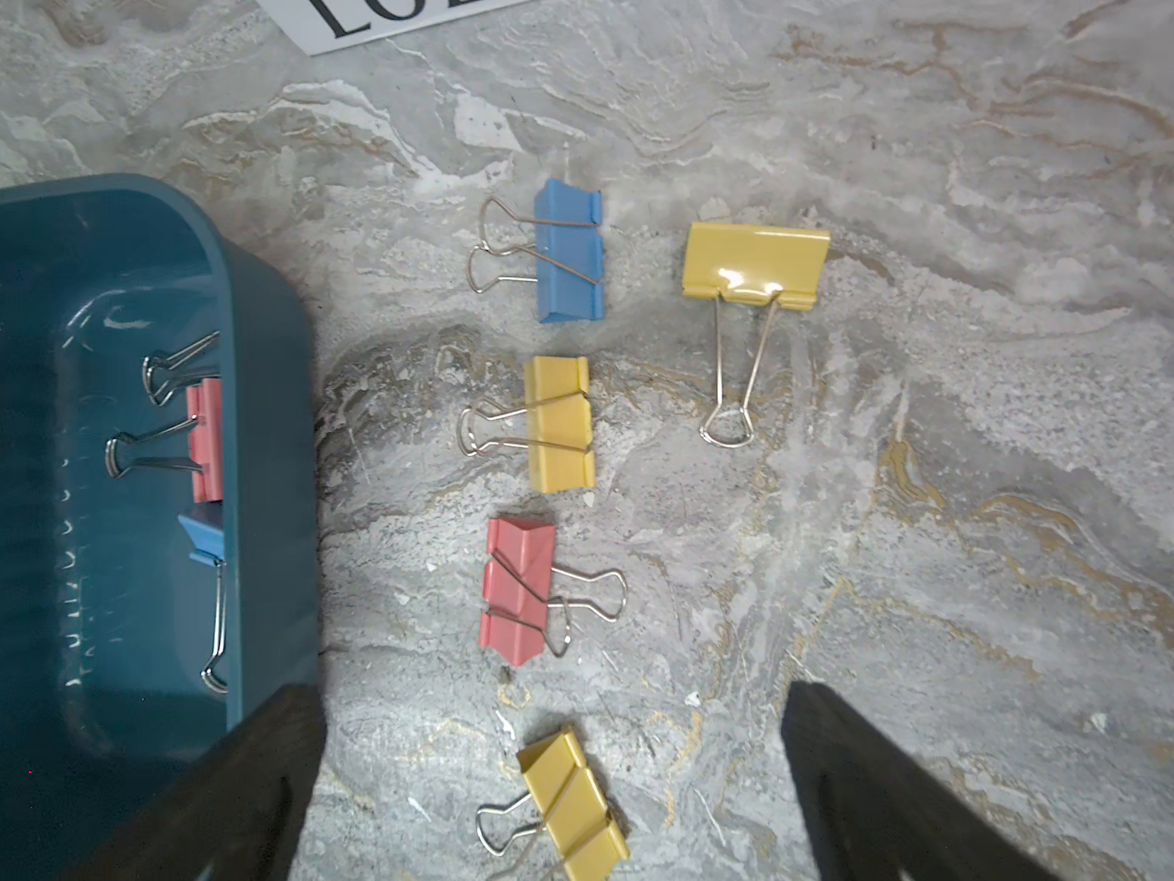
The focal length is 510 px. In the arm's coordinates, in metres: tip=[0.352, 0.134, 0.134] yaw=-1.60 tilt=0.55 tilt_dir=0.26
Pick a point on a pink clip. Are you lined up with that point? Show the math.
Pink clip: pixel (205, 396)
Spot straight below the gripper: (611, 566)
Error right in the picture ≈ -0.175 m
Error up in the picture ≈ 0.068 m
Picture right, in the arm's axes = (cos(yaw), sin(yaw)) = (cos(-1.60), sin(-1.60)) = (-0.029, -1.000)
Picture up, in the arm's axes = (-sin(yaw), cos(yaw)) = (1.000, -0.029)
Move = error right × picture right + error up × picture up = -0.175 × (-0.029, -1.000) + 0.068 × (1.000, -0.029) = (0.073, 0.173) m
New position = tip + move = (0.352, 0.134) + (0.073, 0.173) = (0.425, 0.307) m
Distance to move = √(0.073² + 0.173²) = 0.188 m
Lined up (within 0.02 m)? 0.188 ≥ 0.02, so no
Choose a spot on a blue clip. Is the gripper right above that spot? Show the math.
Blue clip: pixel (568, 272)
Spot straight below the gripper: (611, 566)
Error right in the picture ≈ -0.015 m
Error up in the picture ≈ 0.113 m
Picture right, in the arm's axes = (cos(yaw), sin(yaw)) = (cos(-1.60), sin(-1.60)) = (-0.029, -1.000)
Picture up, in the arm's axes = (-sin(yaw), cos(yaw)) = (1.000, -0.029)
Move = error right × picture right + error up × picture up = -0.015 × (-0.029, -1.000) + 0.113 × (1.000, -0.029) = (0.113, 0.012) m
New position = tip + move = (0.352, 0.134) + (0.113, 0.012) = (0.465, 0.146) m
Distance to move = √(0.113² + 0.012²) = 0.114 m
Lined up (within 0.02 m)? 0.114 ≥ 0.02, so no
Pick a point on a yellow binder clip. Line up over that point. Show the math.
Yellow binder clip: pixel (746, 263)
Spot straight below the gripper: (611, 566)
Error right in the picture ≈ 0.054 m
Error up in the picture ≈ 0.114 m
Picture right, in the arm's axes = (cos(yaw), sin(yaw)) = (cos(-1.60), sin(-1.60)) = (-0.029, -1.000)
Picture up, in the arm's axes = (-sin(yaw), cos(yaw)) = (1.000, -0.029)
Move = error right × picture right + error up × picture up = 0.054 × (-0.029, -1.000) + 0.114 × (1.000, -0.029) = (0.112, -0.057) m
New position = tip + move = (0.352, 0.134) + (0.112, -0.057) = (0.464, 0.077) m
Distance to move = √(0.112² + (-0.057)²) = 0.126 m
Lined up before moving (within 0.02 m)? 0.126 ≥ 0.02, so no
